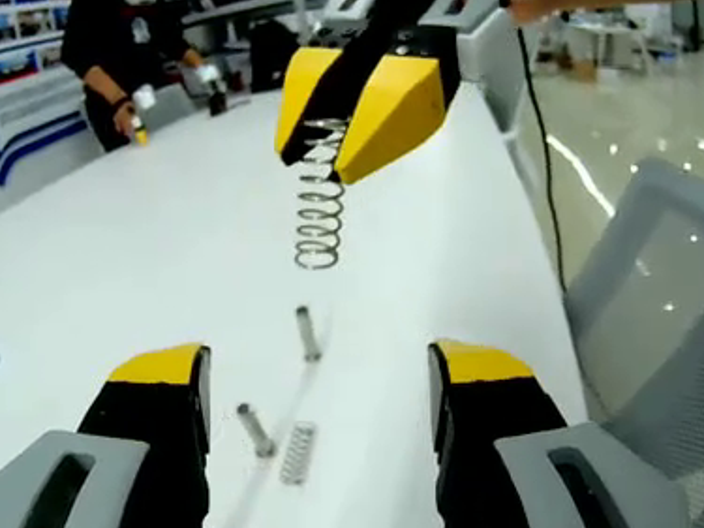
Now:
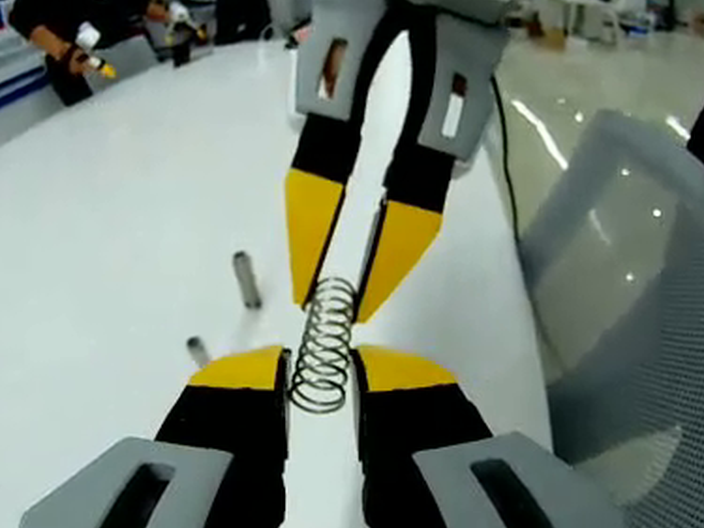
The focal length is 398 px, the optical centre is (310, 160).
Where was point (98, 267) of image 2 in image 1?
[142, 324]
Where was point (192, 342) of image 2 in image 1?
[242, 408]
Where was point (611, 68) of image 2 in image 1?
[642, 95]
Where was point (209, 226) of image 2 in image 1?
[255, 284]
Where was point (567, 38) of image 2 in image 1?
[598, 69]
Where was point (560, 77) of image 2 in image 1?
[594, 109]
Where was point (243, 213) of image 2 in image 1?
[289, 271]
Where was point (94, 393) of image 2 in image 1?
hidden
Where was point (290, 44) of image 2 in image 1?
hidden
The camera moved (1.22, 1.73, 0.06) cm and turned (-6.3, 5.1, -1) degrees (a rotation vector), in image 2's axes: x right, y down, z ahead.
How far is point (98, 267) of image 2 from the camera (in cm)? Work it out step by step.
Match in image 1: (142, 324)
Lens distortion: too large to triangulate
Depth ≈ 39.3 cm
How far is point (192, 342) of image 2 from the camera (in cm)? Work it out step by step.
Match in image 1: (242, 408)
Lens distortion: too large to triangulate
Depth ≈ 23.1 cm
